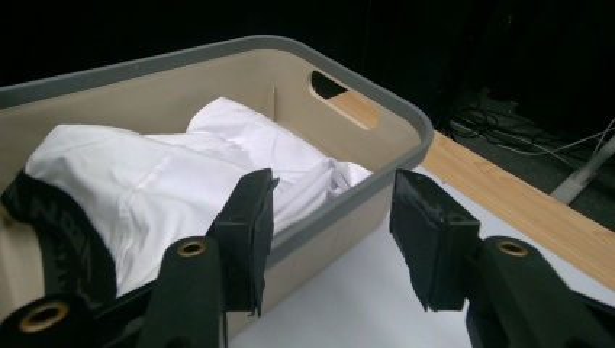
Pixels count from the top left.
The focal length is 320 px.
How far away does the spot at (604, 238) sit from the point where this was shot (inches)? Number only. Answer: 11.4
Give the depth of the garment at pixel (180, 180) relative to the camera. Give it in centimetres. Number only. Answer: 19.5
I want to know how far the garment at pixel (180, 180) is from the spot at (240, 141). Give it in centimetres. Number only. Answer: 7.3
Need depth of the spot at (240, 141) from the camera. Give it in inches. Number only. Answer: 10.1
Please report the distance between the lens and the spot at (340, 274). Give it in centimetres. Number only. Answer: 22.1
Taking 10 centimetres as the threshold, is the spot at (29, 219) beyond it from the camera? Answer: yes
